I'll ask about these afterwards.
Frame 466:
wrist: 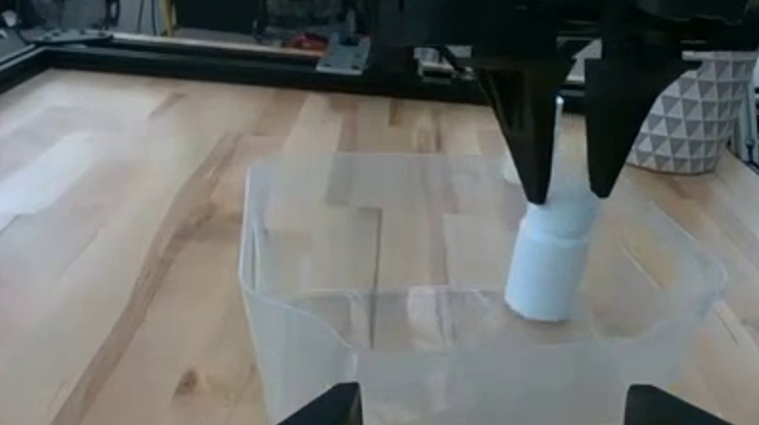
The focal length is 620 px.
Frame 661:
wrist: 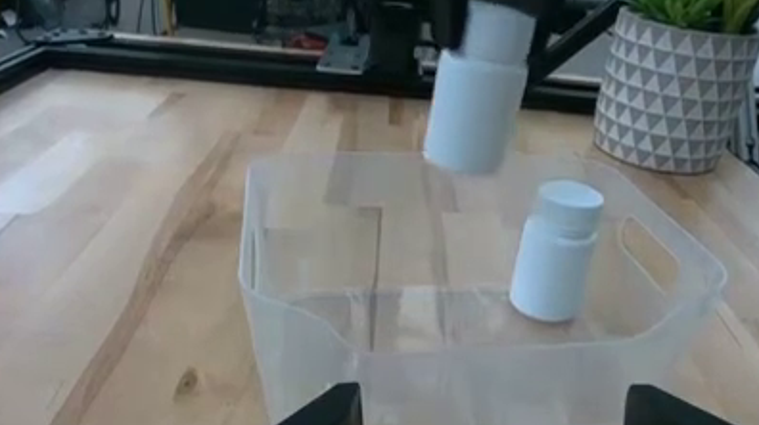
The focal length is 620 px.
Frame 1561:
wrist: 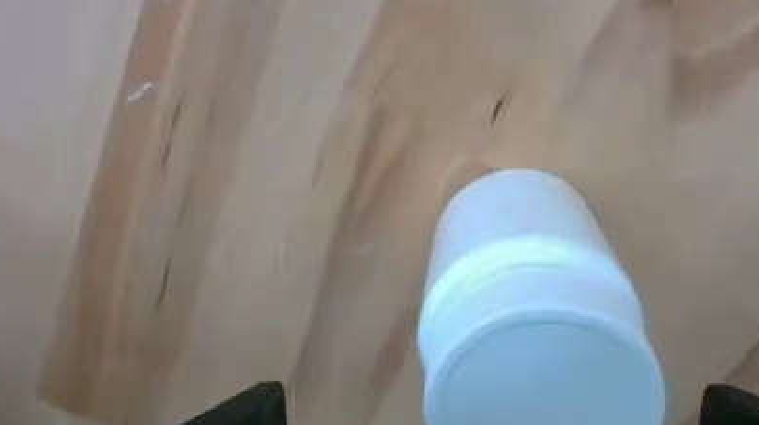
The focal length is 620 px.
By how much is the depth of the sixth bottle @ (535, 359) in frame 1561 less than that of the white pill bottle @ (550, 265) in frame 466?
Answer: 0.255 metres
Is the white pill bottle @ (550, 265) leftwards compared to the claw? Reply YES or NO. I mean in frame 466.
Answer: NO
